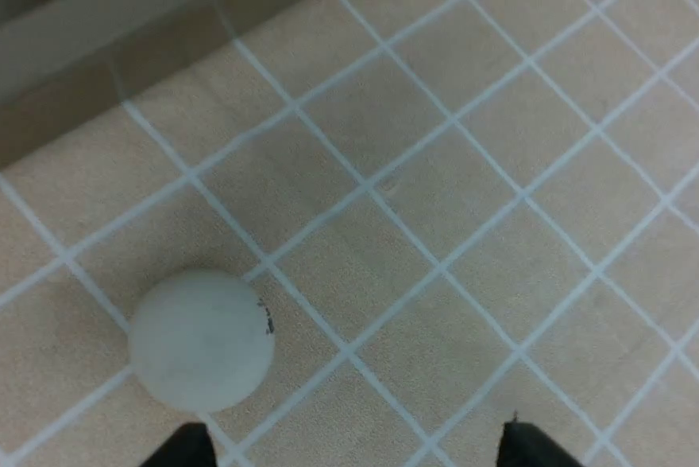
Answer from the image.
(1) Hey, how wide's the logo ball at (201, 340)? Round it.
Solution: 4 centimetres
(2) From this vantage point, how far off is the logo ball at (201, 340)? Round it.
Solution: 18 centimetres
